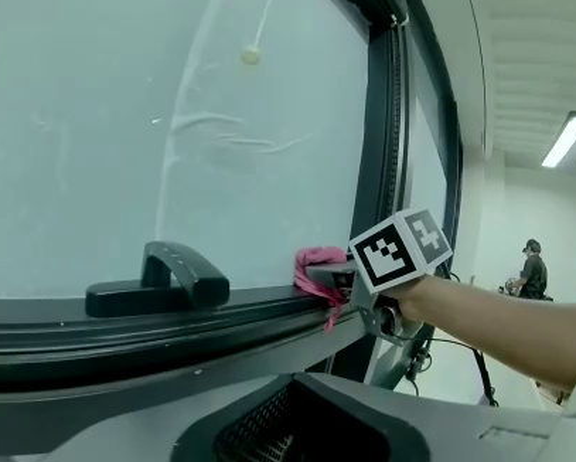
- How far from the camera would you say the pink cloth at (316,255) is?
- It's about 321 mm away.
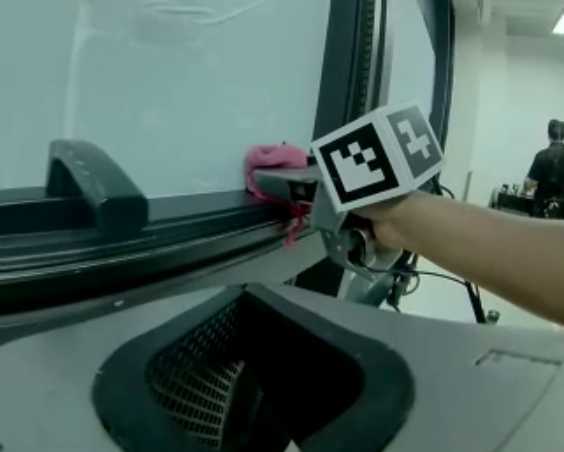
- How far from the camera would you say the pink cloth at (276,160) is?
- It's about 304 mm away.
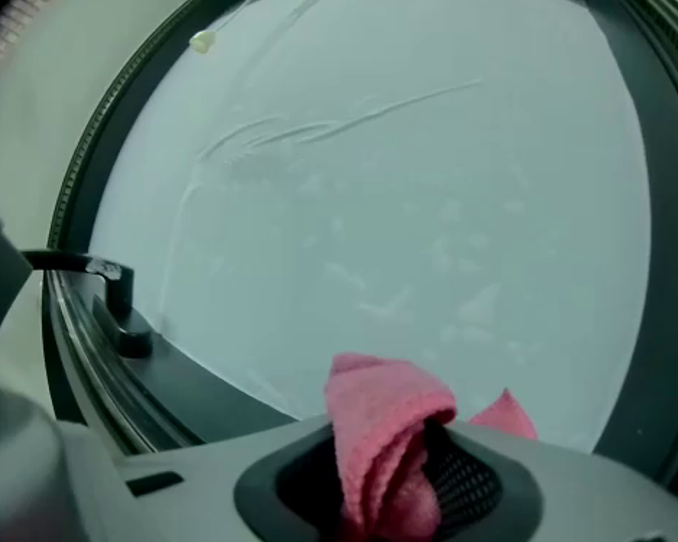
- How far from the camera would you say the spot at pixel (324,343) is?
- It's about 125 mm away.
